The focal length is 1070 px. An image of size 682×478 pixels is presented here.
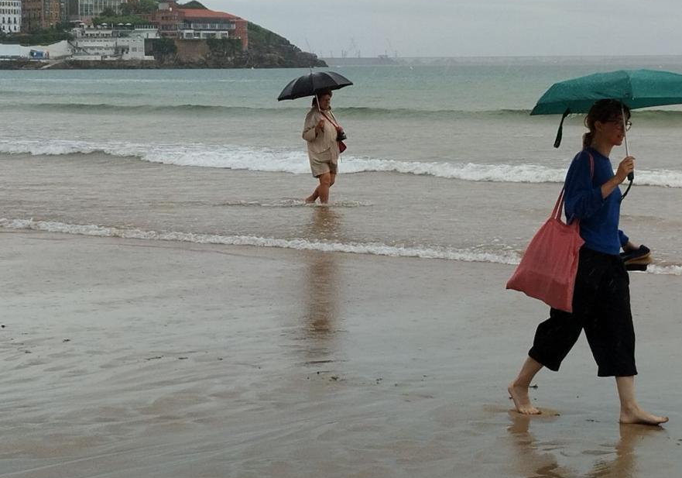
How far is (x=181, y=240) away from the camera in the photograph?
1103 cm

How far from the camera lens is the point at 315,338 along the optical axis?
21.6 ft

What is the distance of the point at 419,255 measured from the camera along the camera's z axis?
1003cm

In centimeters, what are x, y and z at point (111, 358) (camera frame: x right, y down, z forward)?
(-127, 66, 597)

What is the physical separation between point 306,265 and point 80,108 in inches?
1533

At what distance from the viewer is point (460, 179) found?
17.4 meters

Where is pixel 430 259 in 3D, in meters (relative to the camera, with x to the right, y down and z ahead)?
(0.81, 0.18, 9.83)

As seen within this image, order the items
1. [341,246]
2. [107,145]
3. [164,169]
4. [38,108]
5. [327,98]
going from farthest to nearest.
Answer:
1. [38,108]
2. [107,145]
3. [164,169]
4. [327,98]
5. [341,246]

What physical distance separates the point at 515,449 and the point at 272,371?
64.9 inches

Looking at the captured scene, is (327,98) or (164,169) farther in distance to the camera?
(164,169)

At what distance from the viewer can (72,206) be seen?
45.4ft

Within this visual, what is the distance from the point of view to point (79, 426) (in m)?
4.69

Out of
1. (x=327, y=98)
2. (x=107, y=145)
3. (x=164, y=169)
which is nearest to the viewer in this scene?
(x=327, y=98)

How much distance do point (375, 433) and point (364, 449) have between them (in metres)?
0.22

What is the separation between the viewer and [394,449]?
14.6 ft

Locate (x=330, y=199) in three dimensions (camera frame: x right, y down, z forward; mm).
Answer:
(-134, -528, 14371)

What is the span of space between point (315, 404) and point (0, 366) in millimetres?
1812

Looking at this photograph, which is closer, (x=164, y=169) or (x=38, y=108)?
(x=164, y=169)

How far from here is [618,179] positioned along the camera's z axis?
4.58m

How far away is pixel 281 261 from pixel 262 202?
451 cm

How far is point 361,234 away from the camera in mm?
11272

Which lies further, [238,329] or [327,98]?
[327,98]

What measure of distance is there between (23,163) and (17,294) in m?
13.3
